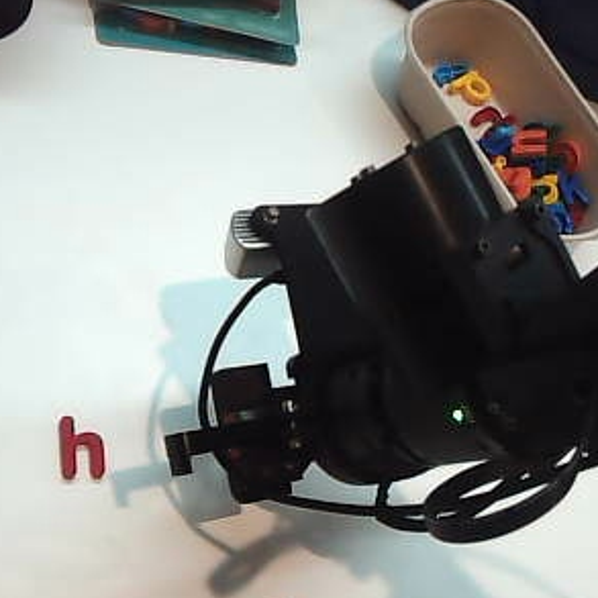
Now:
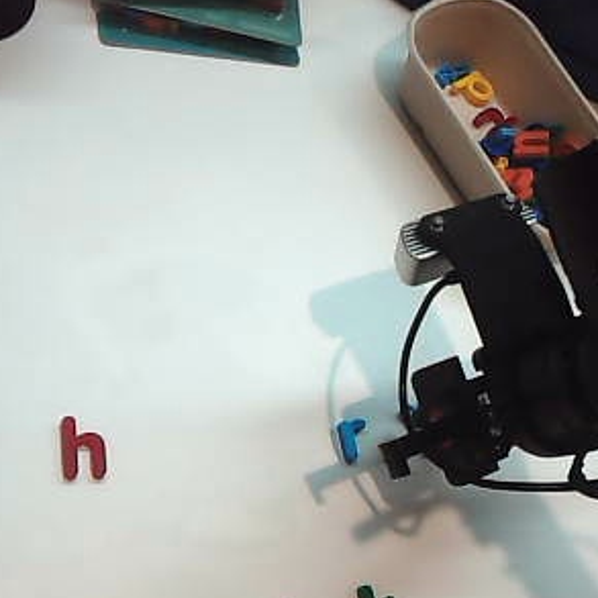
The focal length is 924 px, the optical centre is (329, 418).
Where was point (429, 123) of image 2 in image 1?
[427, 122]
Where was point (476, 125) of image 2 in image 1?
[474, 124]
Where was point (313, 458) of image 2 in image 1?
hidden
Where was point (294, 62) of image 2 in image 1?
[292, 61]
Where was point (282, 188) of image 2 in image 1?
[281, 188]
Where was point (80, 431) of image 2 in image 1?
[79, 431]
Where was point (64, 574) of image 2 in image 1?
[63, 574]
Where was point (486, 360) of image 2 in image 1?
moved
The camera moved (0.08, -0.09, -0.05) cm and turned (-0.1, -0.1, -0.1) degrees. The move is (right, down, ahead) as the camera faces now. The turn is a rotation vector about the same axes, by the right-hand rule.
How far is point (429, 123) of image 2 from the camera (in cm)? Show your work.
Same point in image 1: (427, 122)
Lens distortion: small
Corrected for the turn = (427, 122) rotated by (0.1, 0.1, 0.1) degrees = (429, 120)
Disparity in y = 120 - 123 = -3 px, too small to triangulate
Depth by eye: about 60.9 cm
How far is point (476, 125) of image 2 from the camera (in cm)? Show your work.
Same point in image 1: (474, 124)
Lens distortion: small
Corrected for the turn = (474, 124) rotated by (0.1, 0.1, 0.1) degrees = (476, 122)
Disparity in y = 122 - 125 = -3 px, too small to triangulate
Depth by eye: about 64.1 cm
